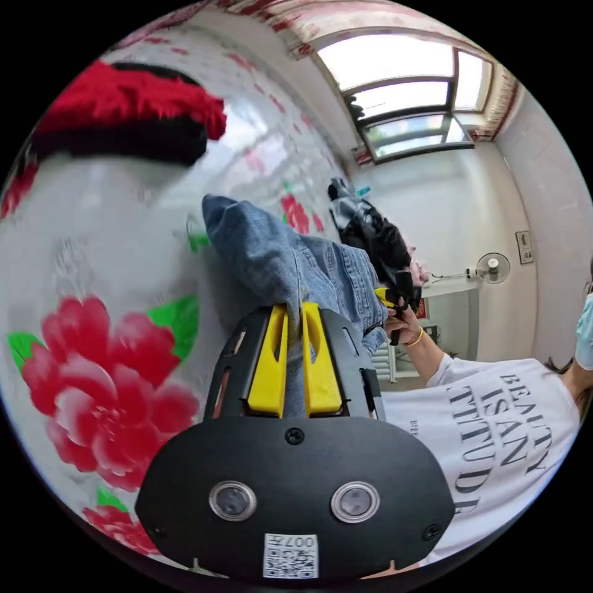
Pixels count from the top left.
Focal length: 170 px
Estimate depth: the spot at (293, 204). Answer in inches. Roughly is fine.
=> 17
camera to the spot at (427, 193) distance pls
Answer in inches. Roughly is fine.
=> 57
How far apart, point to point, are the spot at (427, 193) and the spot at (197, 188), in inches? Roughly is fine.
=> 92
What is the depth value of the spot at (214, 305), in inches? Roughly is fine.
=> 8
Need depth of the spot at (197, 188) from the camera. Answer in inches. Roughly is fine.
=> 7
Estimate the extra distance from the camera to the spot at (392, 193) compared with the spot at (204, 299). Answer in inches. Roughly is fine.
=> 58
